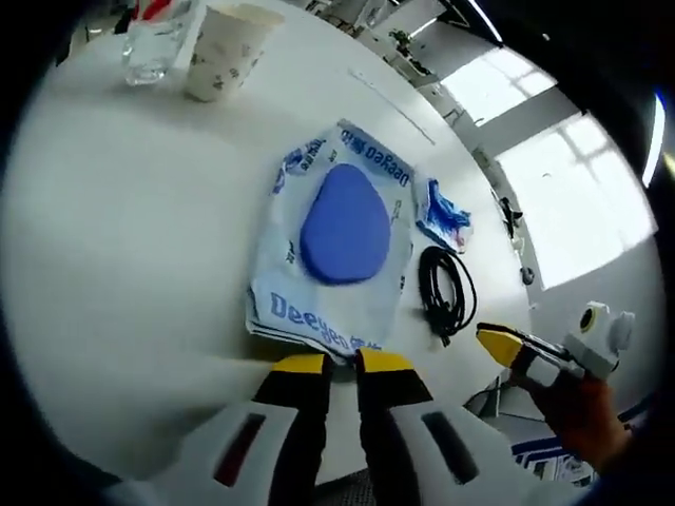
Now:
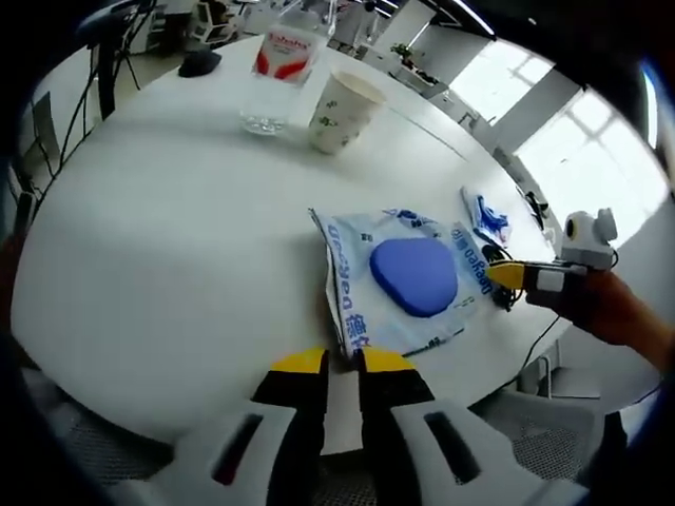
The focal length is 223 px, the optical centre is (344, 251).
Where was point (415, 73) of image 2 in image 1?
[408, 61]
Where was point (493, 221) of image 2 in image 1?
[449, 217]
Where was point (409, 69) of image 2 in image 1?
[404, 56]
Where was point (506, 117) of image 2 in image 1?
[494, 121]
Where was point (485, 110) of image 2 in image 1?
[474, 110]
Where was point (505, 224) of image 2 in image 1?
[466, 223]
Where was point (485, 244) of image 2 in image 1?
[432, 244]
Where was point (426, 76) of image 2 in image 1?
[420, 66]
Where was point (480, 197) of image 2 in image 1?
[433, 181]
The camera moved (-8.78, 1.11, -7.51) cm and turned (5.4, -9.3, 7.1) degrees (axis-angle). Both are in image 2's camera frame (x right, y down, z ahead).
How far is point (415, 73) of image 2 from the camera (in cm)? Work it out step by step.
Match in image 1: (408, 61)
Lens distortion: too large to triangulate
Estimated depth ≈ 237.5 cm
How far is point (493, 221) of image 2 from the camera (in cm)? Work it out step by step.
Match in image 1: (449, 217)
Lens distortion: too large to triangulate
Estimated depth ≈ 35.3 cm
